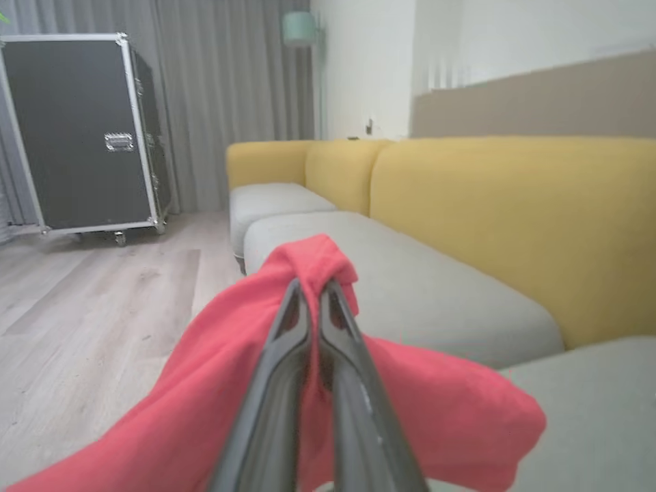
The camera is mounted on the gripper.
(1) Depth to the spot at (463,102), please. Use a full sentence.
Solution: The z-distance from the camera to the spot at (463,102) is 143 cm.
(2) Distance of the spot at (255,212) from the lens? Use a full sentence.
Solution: Along the camera's viewing axis, the spot at (255,212) is 165 cm out.
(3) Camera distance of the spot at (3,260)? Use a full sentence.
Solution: The spot at (3,260) lies at roughly 195 cm from the camera.
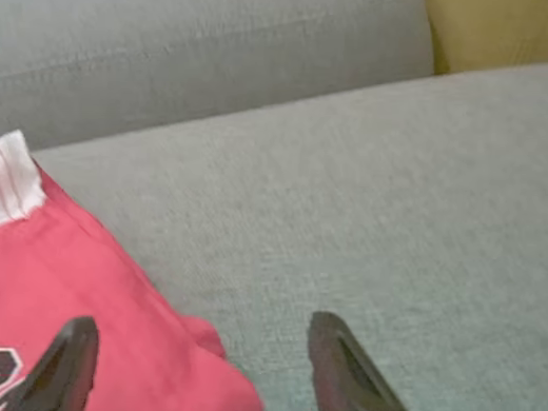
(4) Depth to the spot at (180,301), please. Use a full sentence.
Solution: The z-distance from the camera to the spot at (180,301) is 16 cm.
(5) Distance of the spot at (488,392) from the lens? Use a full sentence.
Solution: Along the camera's viewing axis, the spot at (488,392) is 14 cm out.
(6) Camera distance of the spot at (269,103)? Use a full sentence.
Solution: The spot at (269,103) lies at roughly 38 cm from the camera.
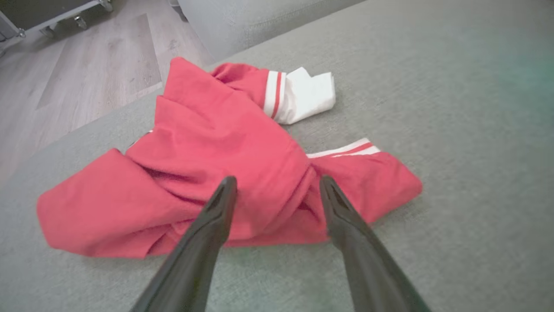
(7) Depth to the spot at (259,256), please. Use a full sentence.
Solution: The z-distance from the camera to the spot at (259,256) is 14 cm.
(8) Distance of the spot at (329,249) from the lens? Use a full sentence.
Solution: Along the camera's viewing axis, the spot at (329,249) is 13 cm out.
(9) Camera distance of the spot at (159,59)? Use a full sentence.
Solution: The spot at (159,59) lies at roughly 114 cm from the camera.
